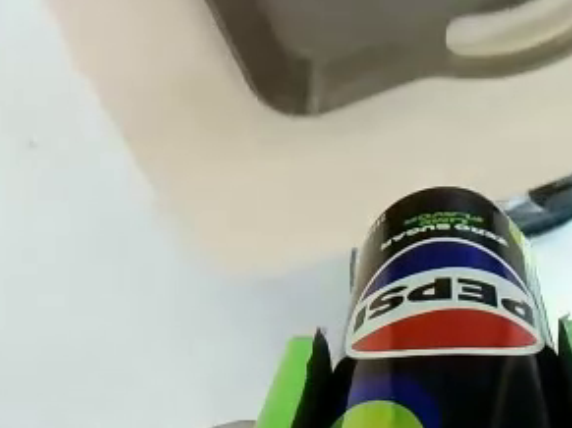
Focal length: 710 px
hey which is further back, the point at (289, 195) or the point at (146, 383)
Answer in a sentence. Comparing the point at (146, 383) and the point at (289, 195), the more distant object is the point at (146, 383).
Looking at this photo, is the point at (93, 163) or the point at (207, 324) farther from where the picture was taken? Answer in a sentence. Of the two, the point at (93, 163) and the point at (207, 324), the farther is the point at (207, 324).
How far away from the viewer does the point at (295, 305) sit? Tell me briefly. The depth of the point at (295, 305) is 5.4 ft.
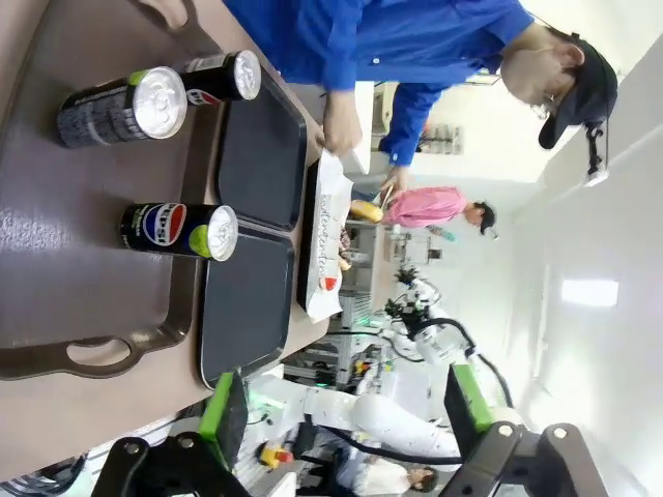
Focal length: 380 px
hey which is further back, the point at (340, 64) or the point at (113, 169)
Answer in a sentence. Comparing the point at (113, 169) and the point at (340, 64), the more distant object is the point at (340, 64).
Looking at this photo, is the point at (308, 418) or the point at (523, 448) farther from where the picture was taken? Answer in a sentence. Of the two, the point at (308, 418) and the point at (523, 448), the farther is the point at (308, 418).
How far away from the viewer does the point at (522, 373) sit? Tell me briefly. The depth of the point at (522, 373) is 15.1 ft.
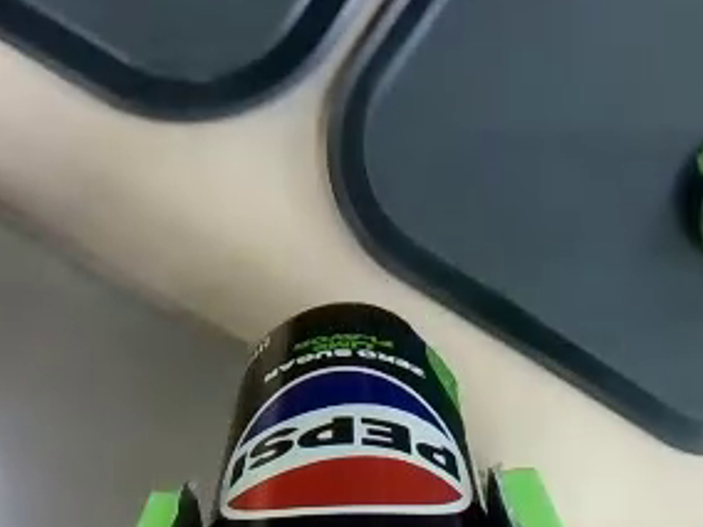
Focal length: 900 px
How far away from the viewer does the point at (115, 449) sit? Tell me briefly. The depth of the point at (115, 449) is 1.2 ft.
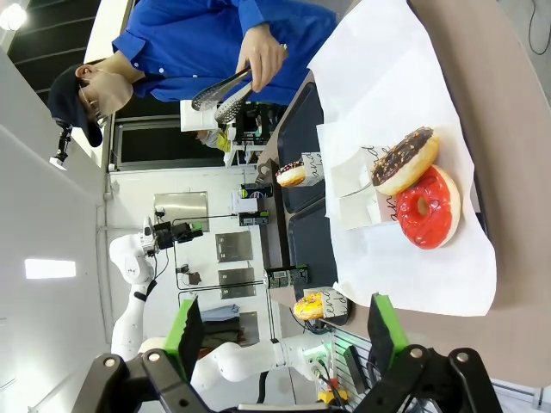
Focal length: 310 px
How far away from the viewer does the point at (442, 226) sit? Tell me briefly. The depth of the point at (442, 226) is 0.9 ft.
